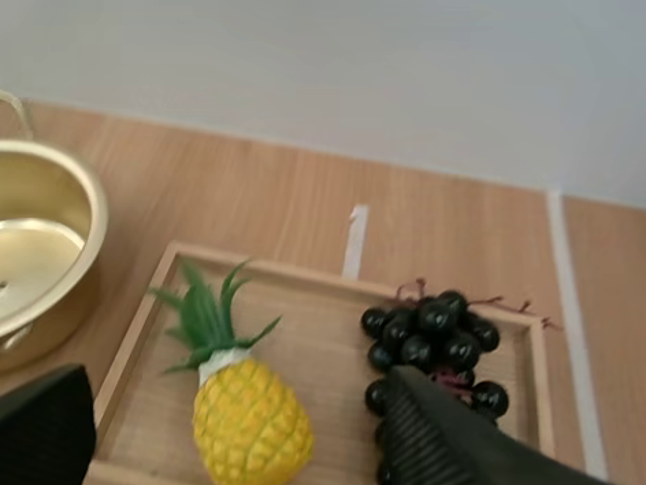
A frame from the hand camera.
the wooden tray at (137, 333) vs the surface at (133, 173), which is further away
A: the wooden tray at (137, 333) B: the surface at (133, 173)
B
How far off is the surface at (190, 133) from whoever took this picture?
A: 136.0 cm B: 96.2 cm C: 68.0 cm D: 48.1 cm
D
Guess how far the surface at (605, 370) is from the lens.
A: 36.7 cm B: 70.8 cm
A
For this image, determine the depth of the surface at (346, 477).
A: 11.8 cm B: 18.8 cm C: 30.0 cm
C
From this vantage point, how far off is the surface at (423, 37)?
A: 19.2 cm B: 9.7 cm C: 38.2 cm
C
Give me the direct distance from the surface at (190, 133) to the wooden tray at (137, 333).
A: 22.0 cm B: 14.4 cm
A
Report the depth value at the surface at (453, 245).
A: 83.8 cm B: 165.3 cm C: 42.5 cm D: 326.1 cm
C
